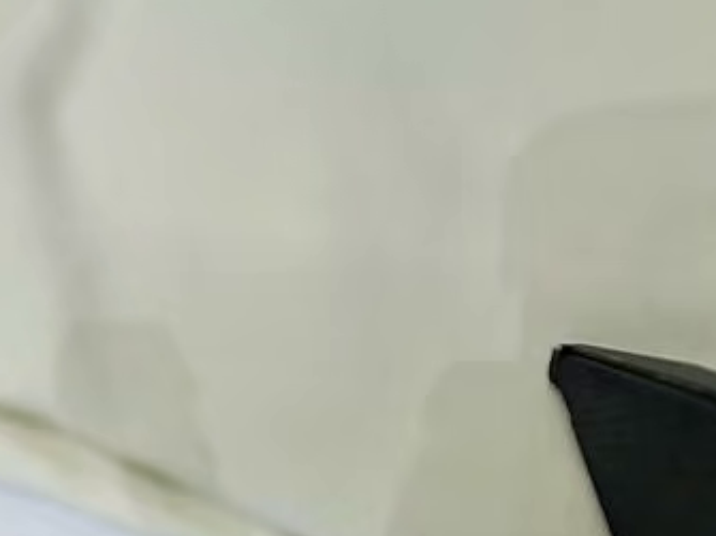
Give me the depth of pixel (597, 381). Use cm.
Roughly 9.0 centimetres
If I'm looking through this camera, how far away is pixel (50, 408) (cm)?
Roughly 12.5 centimetres
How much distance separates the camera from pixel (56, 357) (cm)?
Roughly 11.3 centimetres
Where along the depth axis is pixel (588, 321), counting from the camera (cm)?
Roughly 10.2 centimetres
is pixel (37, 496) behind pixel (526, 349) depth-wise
Yes
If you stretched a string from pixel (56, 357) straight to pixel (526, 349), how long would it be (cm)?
Roughly 8.2 centimetres
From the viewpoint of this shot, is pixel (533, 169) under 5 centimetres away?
No
